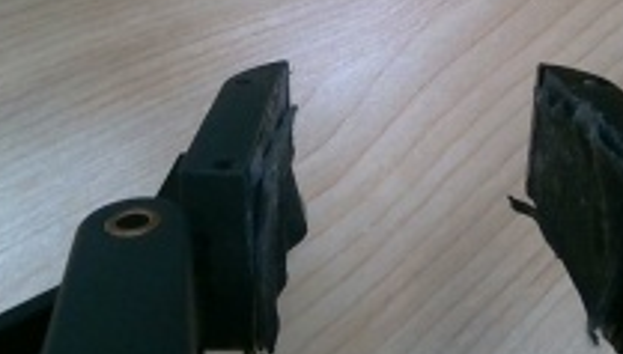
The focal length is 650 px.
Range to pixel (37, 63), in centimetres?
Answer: about 14.1 centimetres
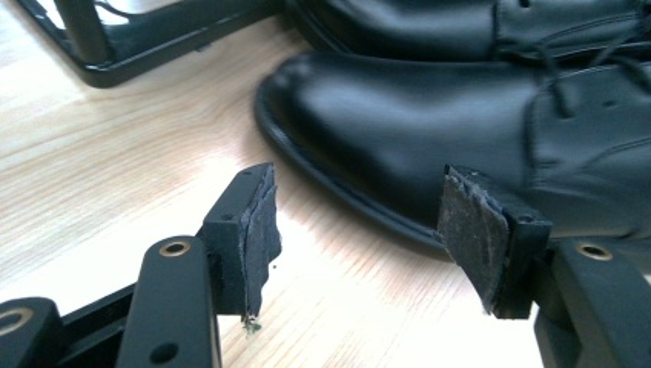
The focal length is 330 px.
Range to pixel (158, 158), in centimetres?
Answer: about 17.5 centimetres
